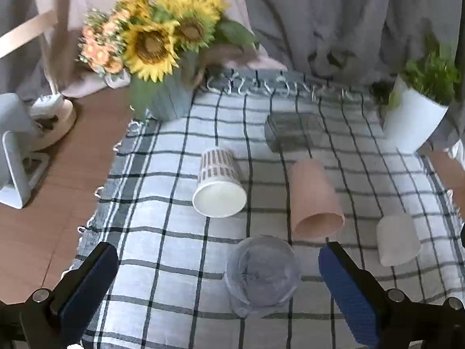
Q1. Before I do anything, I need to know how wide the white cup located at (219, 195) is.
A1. That'd be about 6.3 centimetres.

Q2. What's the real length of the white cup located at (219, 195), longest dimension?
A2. That's around 10.1 centimetres.

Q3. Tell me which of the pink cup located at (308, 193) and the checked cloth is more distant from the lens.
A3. The pink cup is deeper.

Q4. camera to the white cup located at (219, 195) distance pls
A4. That's 32.8 centimetres.

